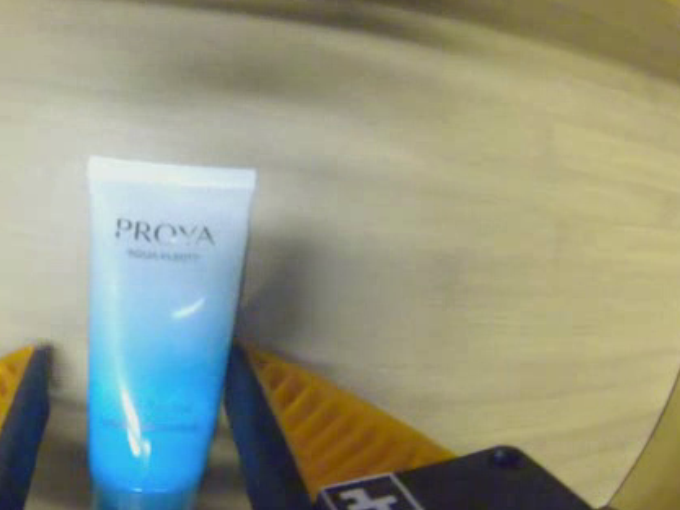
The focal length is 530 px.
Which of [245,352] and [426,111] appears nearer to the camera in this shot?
[245,352]

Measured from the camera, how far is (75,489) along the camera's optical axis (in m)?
0.14

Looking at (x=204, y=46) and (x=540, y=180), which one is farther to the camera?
(x=540, y=180)

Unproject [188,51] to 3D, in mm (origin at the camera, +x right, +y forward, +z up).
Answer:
(-46, 149, 74)

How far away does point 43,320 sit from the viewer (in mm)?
137

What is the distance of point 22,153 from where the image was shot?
5.23 inches

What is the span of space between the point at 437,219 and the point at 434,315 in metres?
0.04

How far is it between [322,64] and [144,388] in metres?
0.12

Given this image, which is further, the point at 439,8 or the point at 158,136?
the point at 439,8

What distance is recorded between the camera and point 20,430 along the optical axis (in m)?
0.10

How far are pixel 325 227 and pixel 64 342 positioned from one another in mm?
88

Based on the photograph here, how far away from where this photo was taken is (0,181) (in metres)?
0.13

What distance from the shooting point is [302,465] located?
0.10m

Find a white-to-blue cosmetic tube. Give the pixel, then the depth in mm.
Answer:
[162,321], 115 mm

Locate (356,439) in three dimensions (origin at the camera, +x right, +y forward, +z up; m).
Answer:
(0.007, 0.112, -0.047)

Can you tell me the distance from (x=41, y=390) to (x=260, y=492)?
0.223 feet

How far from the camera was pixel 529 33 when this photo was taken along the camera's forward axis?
19.2 centimetres

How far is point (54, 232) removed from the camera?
0.450ft
